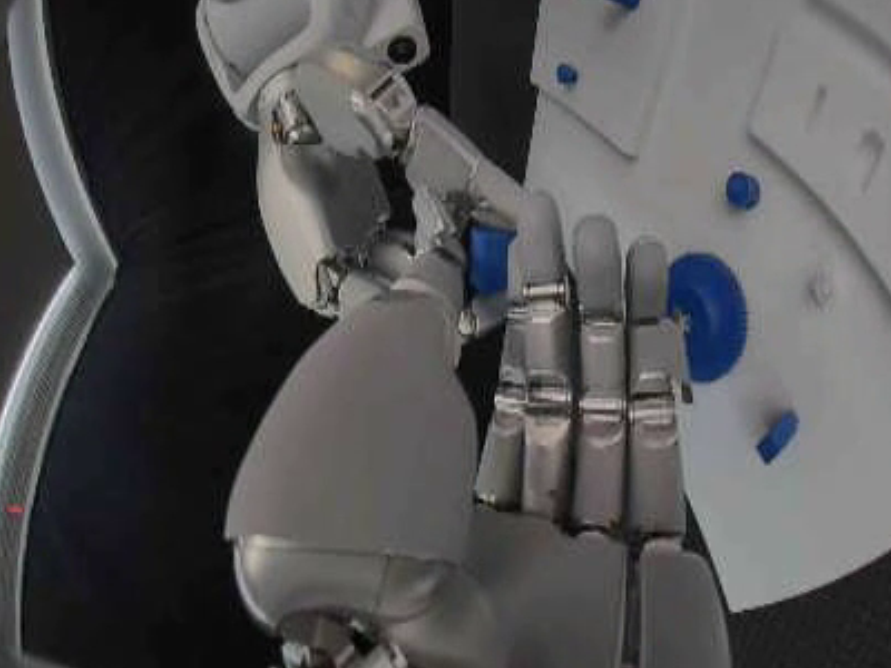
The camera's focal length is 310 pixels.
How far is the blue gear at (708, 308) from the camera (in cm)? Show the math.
True span ≈ 5.5 cm
Edge pixels: (692, 253), (727, 370)
Span in pixels = √((727 − 692)² + (370 − 253)²) = 122 px
Distance = focal length × true span / span in pixels = 310 × 5.5 / 122 = 14.0 cm
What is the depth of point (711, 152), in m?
0.121
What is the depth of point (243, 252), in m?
1.206
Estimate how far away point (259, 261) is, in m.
1.159
